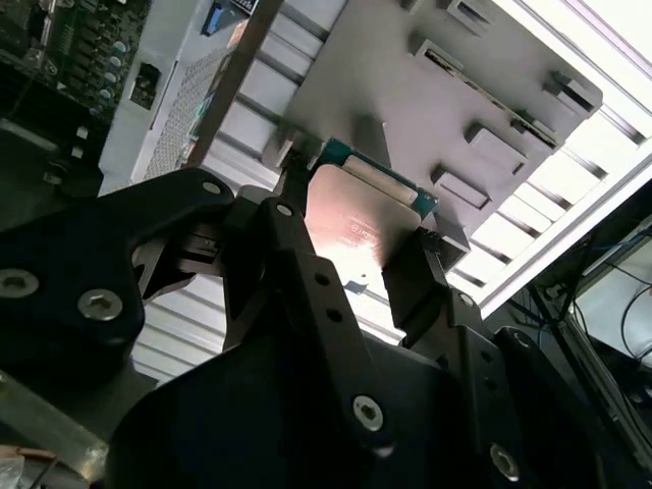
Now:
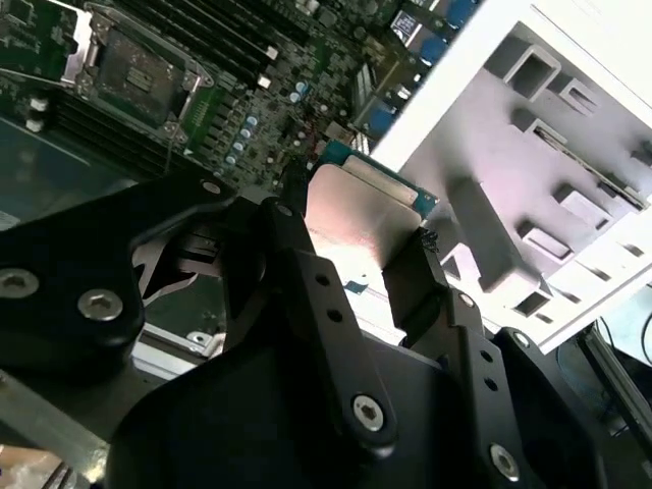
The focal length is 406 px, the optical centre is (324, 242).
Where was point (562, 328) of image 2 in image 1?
[496, 292]
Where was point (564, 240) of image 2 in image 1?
[481, 188]
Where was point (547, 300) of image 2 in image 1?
[464, 253]
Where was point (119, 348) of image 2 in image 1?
on the gripper
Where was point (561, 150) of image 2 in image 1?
[463, 80]
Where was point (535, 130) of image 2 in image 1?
[427, 54]
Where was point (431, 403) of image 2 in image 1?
on the gripper
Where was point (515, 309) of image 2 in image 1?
hidden
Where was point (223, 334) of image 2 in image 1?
hidden
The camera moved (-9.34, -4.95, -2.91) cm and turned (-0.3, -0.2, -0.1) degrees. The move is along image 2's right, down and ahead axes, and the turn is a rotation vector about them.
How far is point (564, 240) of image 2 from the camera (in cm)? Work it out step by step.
Match in image 1: (481, 188)
Lens distortion: small
Corrected for the turn = (481, 188) rotated by (0.3, 0.2, 0.1) degrees = (483, 186)
Disparity in x = 483 - 564 = -81 px
Pixels from centre = 483 - 324 = 159 px
Depth = (focal length * move right - pixels from centre * move ahead) / disparity = (406 * (-9.34) - 159 * (-2.91)) / (-81) = (-3792.04 - (-462.69)) / (-81) = -3329.35 / (-81) = 41.1 cm
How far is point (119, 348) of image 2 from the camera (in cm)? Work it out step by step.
Match in image 1: it moves with the camera, so can't triangulate
Estimated depth ~ 6.1 cm
